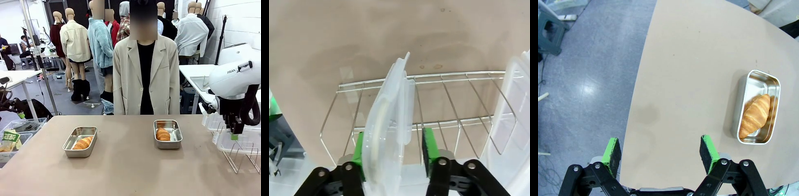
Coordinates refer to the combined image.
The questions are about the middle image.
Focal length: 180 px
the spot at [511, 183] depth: 14.6 cm
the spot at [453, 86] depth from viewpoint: 25.4 cm
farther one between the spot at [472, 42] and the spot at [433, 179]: the spot at [472, 42]
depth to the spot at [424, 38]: 21.6 cm
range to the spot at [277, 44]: 21.0 cm
